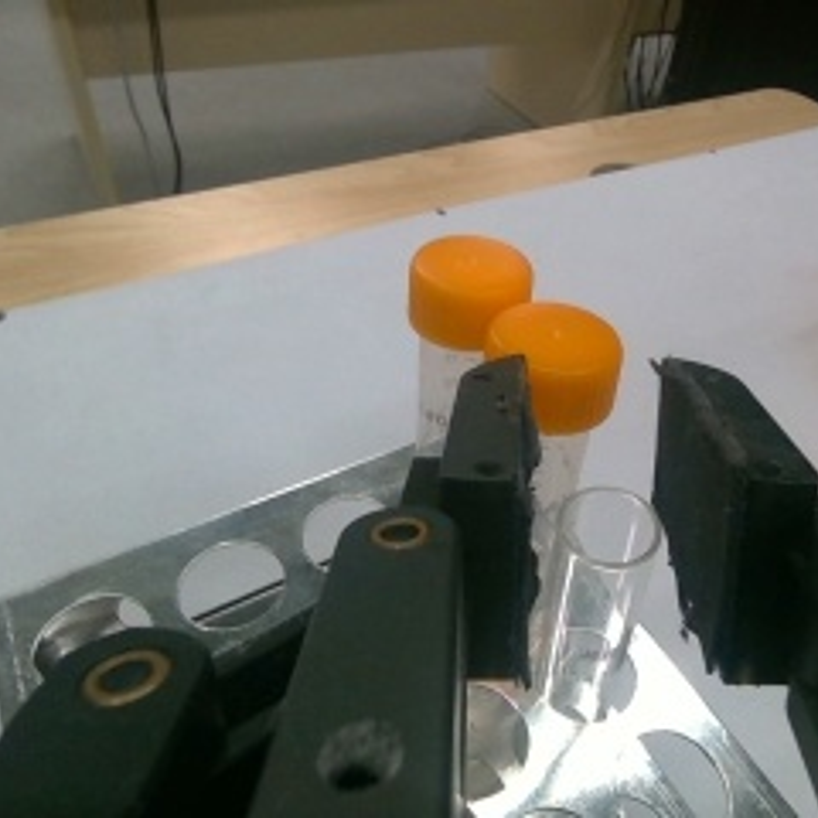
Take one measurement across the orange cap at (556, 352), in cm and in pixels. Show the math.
Actual size ≈ 1.9 cm
Opposite edges: (520, 304), (604, 416)
Size in pixels = √((604 − 520)² + (416 − 304)²) = 140 px
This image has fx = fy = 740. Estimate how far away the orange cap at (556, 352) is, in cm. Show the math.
Distance = focal length × actual size ÷ size in pixels = 740 × 1.9 ÷ 140 = 10.0 cm
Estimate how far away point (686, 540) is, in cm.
9.2
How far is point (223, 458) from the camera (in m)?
0.249
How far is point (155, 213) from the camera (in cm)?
39.0
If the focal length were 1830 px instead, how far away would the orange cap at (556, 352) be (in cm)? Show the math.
Distance = focal length × actual size ÷ size in pixels = 1830 × 1.9 ÷ 140 = 24.8 cm
